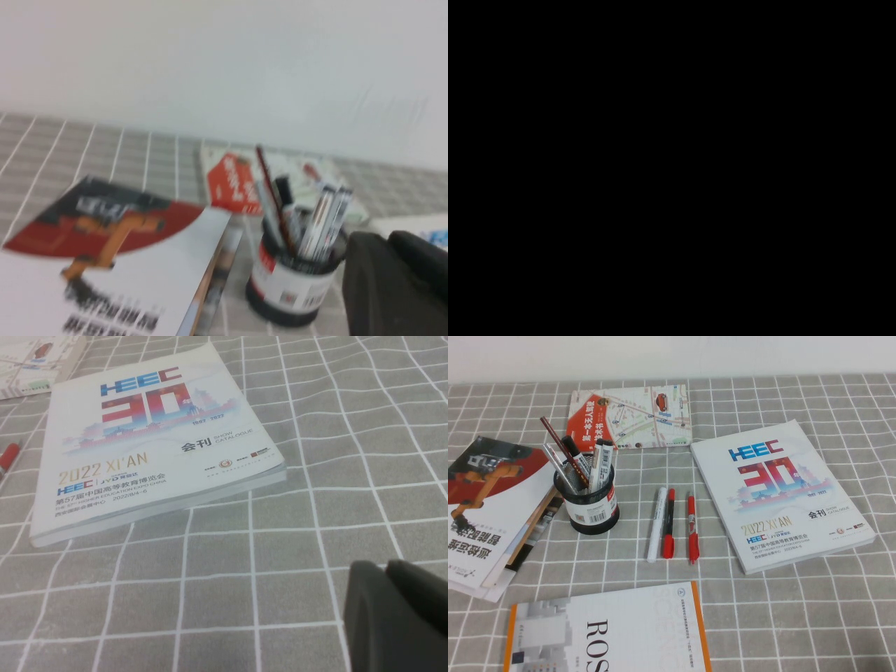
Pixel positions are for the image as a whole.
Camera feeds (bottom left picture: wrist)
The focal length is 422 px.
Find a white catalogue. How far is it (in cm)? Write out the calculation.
Pixel: (141, 434)
Edges: (40, 469), (253, 410)
Apparent size = √((253 - 40)² + (469 - 410)²) = 221 px
True size ≈ 20.1 cm
Depth = focal length × true size / apparent size = 422 × 20.1 / 221 = 38.4 cm
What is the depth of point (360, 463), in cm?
33.4
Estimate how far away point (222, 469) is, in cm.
33.8
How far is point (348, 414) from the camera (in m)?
0.384
